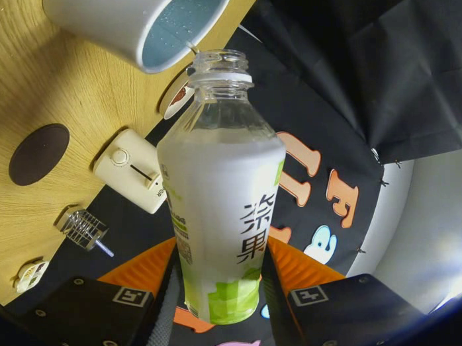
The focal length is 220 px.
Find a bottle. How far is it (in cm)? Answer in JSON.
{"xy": [221, 147], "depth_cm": 7.8}
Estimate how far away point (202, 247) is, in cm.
9.1
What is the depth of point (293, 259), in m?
0.10
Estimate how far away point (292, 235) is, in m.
0.74
